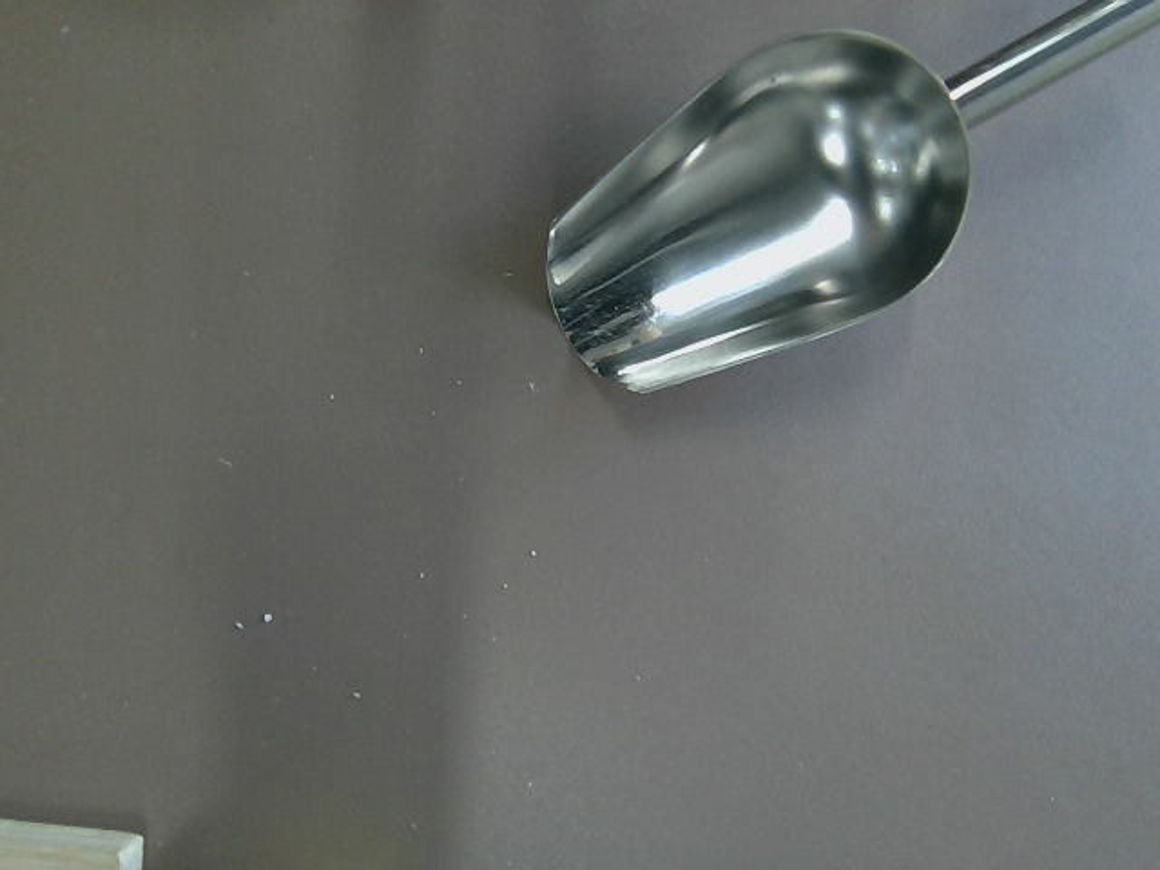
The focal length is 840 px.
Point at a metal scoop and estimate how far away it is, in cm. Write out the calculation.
Pixel: (794, 200)
Edge pixels: (769, 48), (936, 265)
Span in pixels = √((936 - 769)² + (265 - 48)²) = 274 px
Physical span ≈ 9.1 cm
Depth = focal length · physical span / span in pixels = 840 · 9.1 / 274 = 27.9 cm
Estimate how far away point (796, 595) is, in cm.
31.8
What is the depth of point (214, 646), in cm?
31.4
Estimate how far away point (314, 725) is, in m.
0.314
